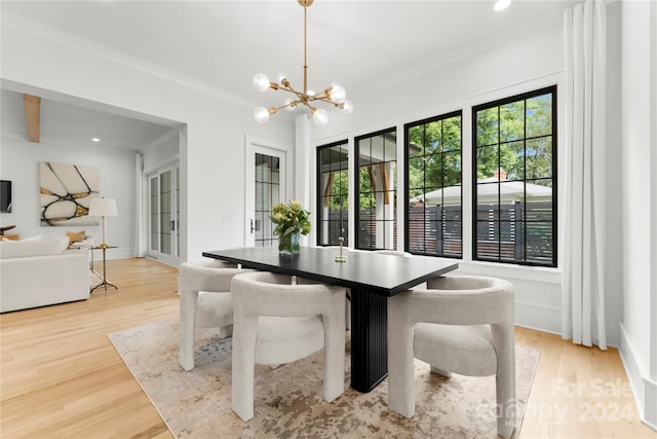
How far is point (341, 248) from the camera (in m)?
2.094
